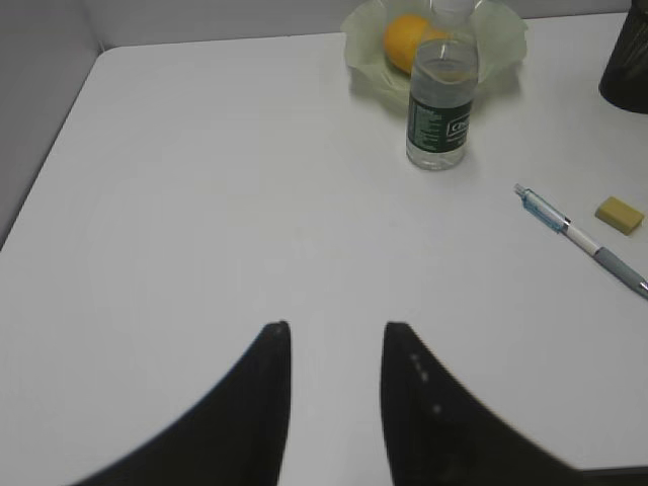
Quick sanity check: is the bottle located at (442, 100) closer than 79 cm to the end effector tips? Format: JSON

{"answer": true}

